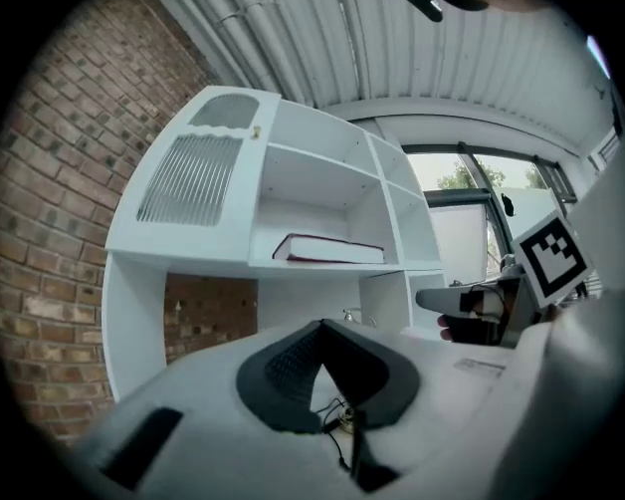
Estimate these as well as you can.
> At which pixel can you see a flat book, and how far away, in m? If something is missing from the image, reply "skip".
<326, 251>, 0.305 m
